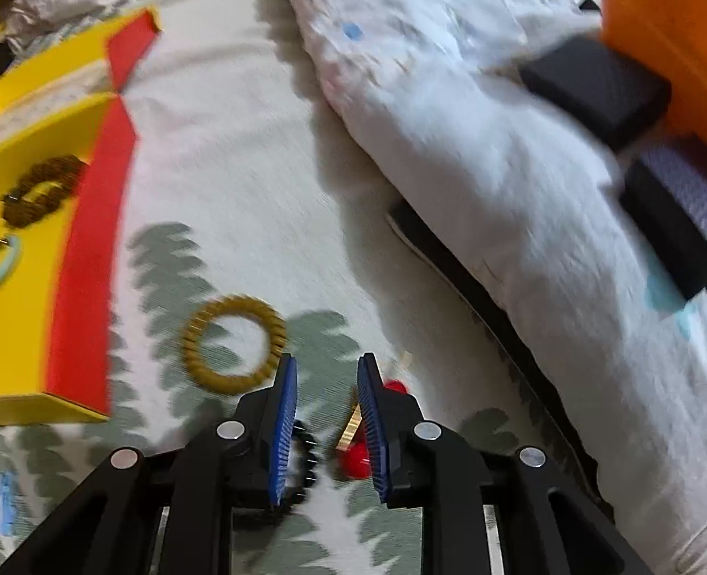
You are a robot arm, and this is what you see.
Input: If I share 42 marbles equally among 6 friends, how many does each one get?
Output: Each friend gets 7 marbles.
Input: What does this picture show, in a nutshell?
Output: It shows a two-fingered gripper above a leaf-patterned cloth with a few hair accessories scattered on it, next to a yellow and red box.
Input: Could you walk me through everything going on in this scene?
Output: A black gripper with blue ridged pads reaches over a pale cloth printed with grey-green leaves, where a mustard-coloured coiled ring, a black coiled band and a small item with red beads are lying. On the left is an open yellow box with red edges, holding a brown coiled band. On the right are some bulky white fabric, two dark blocky objects and something orange in the corner.
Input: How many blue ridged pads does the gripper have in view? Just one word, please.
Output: Two
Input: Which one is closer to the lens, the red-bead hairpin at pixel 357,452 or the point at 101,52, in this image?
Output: The red-bead hairpin at pixel 357,452 is the nearer one.
